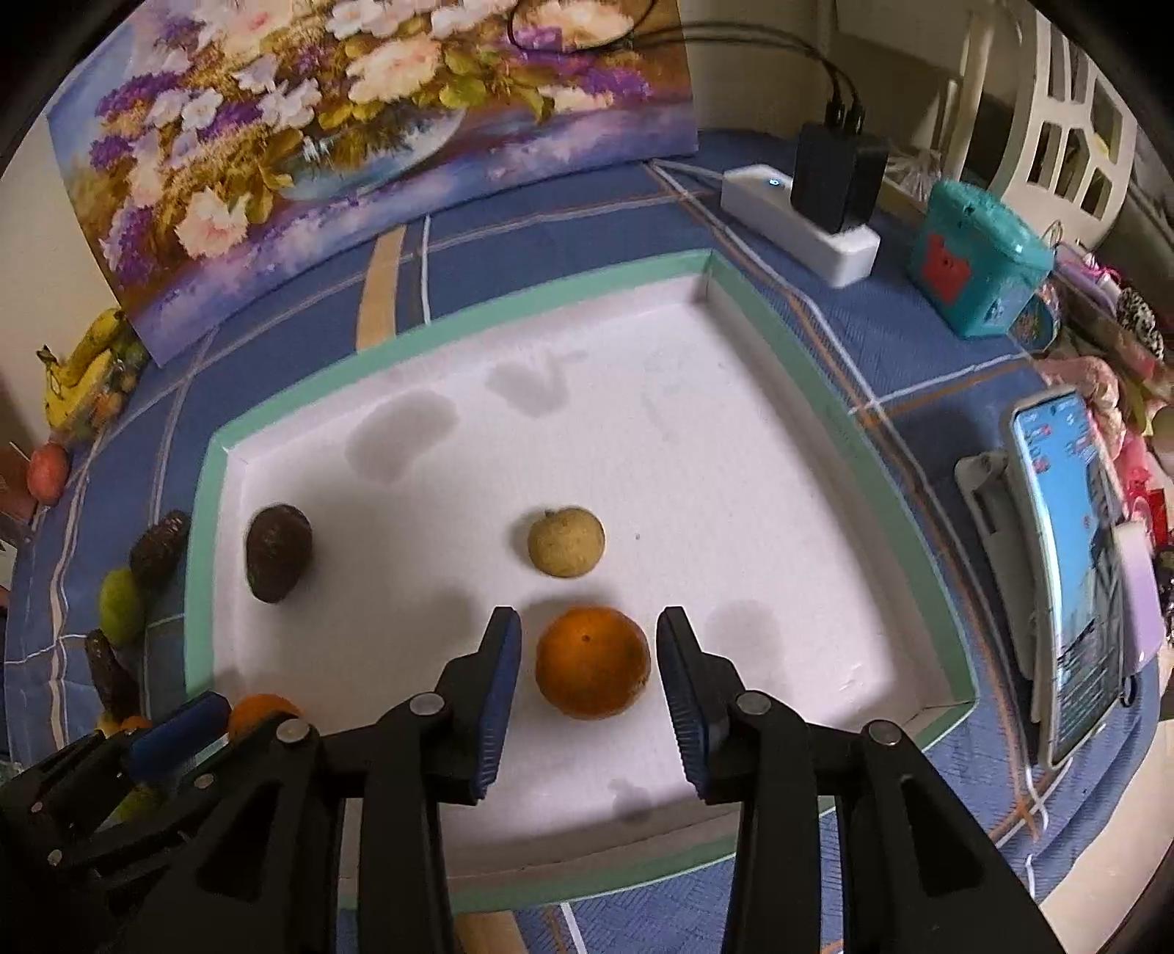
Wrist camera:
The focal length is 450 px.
Prompt: Which side of the small tan fruit at (566, 541), right or left in the camera view, faces away from the power strip?
Response: left

Prompt: In image terms, which way, left or right, should the gripper shift to go from the power strip over to the small tan fruit at (566, 541)?
Response: left

Prompt: Moving the brown avocado the greatest distance sideways to touch a side border, which border, right or left, would it touch?
Response: right

Prompt: If the camera may only move in a straight line, which of the power strip or the small tan fruit at (566, 541) is the shorter trip to bump?
Response: the small tan fruit

